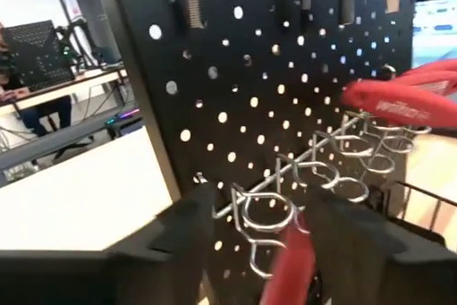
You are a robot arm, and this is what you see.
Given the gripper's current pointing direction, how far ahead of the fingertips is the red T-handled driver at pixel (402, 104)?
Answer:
About 94 mm along the axis.
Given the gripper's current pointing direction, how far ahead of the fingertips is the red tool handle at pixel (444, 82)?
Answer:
About 116 mm along the axis.
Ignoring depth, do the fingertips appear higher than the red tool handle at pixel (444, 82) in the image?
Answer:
No.
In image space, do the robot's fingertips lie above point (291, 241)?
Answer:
Yes.
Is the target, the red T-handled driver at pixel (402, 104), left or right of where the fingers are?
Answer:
Looks like right.
